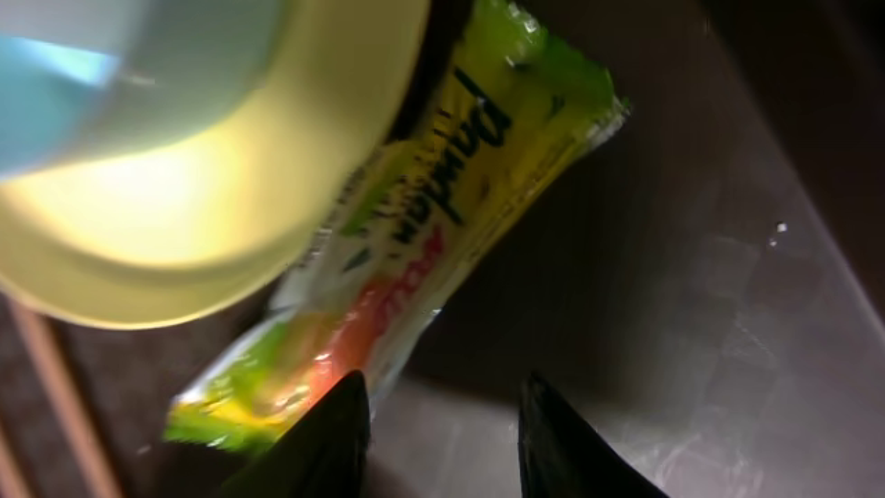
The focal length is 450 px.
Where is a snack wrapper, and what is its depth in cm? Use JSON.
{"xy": [414, 249], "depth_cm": 10.0}
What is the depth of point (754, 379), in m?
0.096
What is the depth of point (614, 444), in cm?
10.6
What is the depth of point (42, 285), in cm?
13.3
